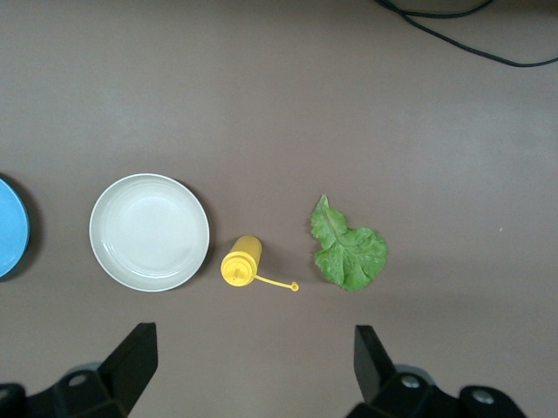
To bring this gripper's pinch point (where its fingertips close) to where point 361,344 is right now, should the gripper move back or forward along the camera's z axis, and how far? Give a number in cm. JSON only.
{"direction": "back", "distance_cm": 3.0}

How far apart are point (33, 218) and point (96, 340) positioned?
0.793ft

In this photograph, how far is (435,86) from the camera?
55.5 centimetres

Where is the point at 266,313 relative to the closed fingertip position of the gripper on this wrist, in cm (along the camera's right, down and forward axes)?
(-1.6, 12.4, 43.6)

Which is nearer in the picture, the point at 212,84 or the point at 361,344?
the point at 361,344

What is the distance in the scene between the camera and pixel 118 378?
11.5 cm

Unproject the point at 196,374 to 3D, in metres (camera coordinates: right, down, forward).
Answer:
(-0.155, 0.300, 0.612)

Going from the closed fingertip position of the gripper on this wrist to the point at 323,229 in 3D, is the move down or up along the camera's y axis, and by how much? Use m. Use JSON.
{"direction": "up", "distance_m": 0.028}

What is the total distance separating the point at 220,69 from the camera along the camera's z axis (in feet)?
1.803

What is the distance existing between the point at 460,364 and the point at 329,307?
0.875 ft

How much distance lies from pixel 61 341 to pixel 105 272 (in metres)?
0.157

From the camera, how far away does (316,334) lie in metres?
0.605

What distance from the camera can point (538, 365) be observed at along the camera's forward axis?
0.612m

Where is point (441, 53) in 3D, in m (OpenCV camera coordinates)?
(0.263, -0.258, 0.548)

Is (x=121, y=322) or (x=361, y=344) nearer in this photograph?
(x=361, y=344)

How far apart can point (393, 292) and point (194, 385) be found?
0.399 meters

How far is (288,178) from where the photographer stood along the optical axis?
57.2 cm

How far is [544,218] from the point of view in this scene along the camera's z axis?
0.581 m

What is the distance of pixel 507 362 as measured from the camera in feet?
2.005

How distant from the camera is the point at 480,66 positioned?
1.808ft

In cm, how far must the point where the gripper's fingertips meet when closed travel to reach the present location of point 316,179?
43.0

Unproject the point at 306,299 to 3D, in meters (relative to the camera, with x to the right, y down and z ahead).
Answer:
(0.045, 0.157, 0.597)

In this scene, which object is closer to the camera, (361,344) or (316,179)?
(361,344)

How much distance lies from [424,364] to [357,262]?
23.7 cm

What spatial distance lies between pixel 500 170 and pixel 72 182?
0.729m
